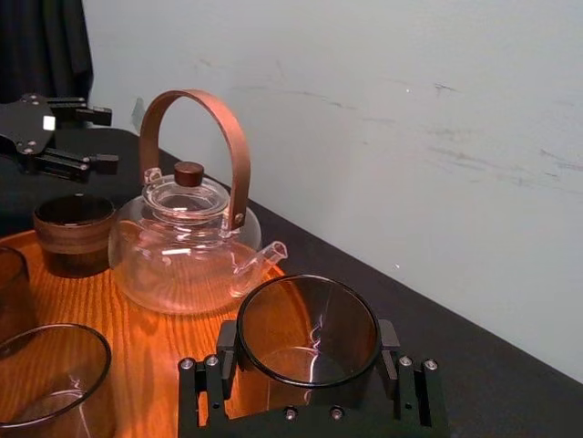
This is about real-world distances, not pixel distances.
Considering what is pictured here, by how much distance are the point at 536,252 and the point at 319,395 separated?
0.30 metres

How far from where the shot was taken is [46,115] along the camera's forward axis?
13.29 inches

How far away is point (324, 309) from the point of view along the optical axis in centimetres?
19.6

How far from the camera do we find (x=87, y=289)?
0.34 meters

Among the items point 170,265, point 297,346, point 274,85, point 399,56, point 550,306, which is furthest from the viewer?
point 274,85

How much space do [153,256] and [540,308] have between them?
369 millimetres

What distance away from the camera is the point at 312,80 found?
18.33 inches

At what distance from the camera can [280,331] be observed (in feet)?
0.65

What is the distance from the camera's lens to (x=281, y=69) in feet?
1.62

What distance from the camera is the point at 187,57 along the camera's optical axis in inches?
24.78

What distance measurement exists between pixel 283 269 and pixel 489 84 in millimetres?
285

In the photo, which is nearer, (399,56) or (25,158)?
(25,158)

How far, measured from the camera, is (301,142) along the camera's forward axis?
503mm

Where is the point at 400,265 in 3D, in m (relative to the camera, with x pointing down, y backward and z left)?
(0.051, -0.443, -0.132)

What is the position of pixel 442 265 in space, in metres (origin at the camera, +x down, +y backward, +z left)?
(0.046, -0.407, -0.169)

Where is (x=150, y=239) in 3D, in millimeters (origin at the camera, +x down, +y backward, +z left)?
(13, -305, 122)

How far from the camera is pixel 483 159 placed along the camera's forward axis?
35.5 centimetres

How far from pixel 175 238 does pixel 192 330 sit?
8.2 cm

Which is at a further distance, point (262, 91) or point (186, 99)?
point (186, 99)

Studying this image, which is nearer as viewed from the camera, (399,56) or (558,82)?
(558,82)

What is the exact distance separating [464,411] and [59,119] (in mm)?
461

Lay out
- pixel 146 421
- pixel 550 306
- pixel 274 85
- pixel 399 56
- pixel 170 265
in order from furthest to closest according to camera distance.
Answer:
1. pixel 274 85
2. pixel 399 56
3. pixel 550 306
4. pixel 170 265
5. pixel 146 421

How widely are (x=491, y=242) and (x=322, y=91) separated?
26.8 centimetres
